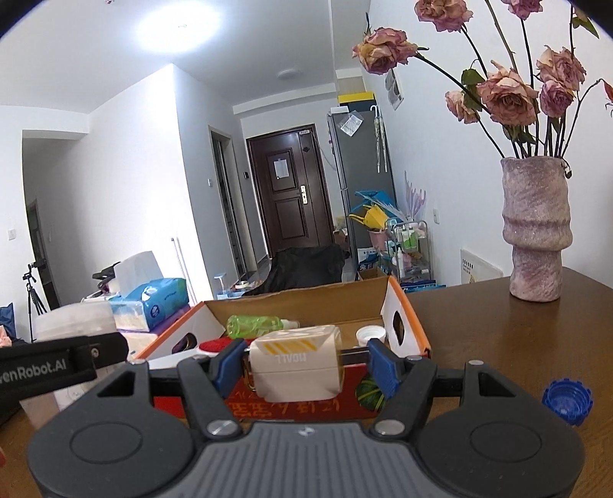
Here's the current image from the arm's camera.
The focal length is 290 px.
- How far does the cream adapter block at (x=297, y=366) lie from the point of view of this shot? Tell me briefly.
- Relative to the camera, the cream adapter block at (x=297, y=366) sits at a depth of 0.117m.
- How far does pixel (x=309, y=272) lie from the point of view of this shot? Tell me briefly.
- Relative to the camera, pixel (x=309, y=272) sits at a depth of 1.688m.
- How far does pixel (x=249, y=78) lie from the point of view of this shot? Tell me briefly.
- Relative to the camera, pixel (x=249, y=78) sits at a depth of 3.045m.
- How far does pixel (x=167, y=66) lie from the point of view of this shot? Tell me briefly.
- Relative to the camera, pixel (x=167, y=66) sits at a depth of 2.081m.
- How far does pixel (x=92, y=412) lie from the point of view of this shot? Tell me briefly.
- Relative to the camera, pixel (x=92, y=412) sits at a depth of 0.049m.
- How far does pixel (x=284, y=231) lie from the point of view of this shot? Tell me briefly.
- Relative to the camera, pixel (x=284, y=231) sits at a depth of 4.665m.
